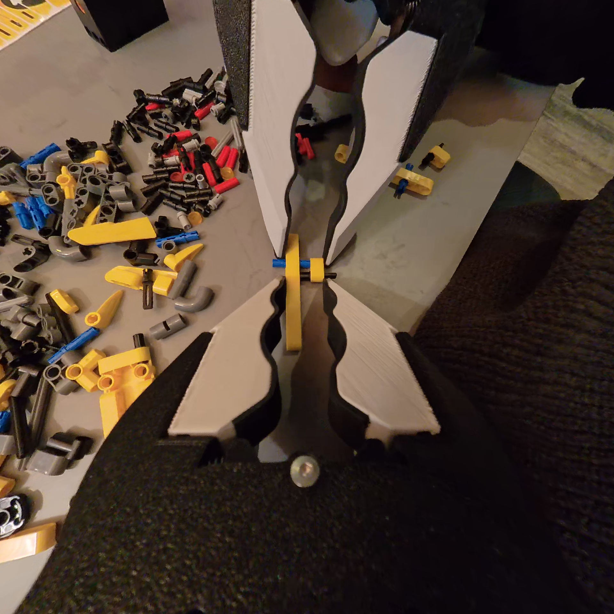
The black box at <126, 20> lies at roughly 18.6 centimetres from the camera.
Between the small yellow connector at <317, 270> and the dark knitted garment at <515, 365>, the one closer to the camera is the dark knitted garment.
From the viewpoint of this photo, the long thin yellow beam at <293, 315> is 14.4 centimetres away.
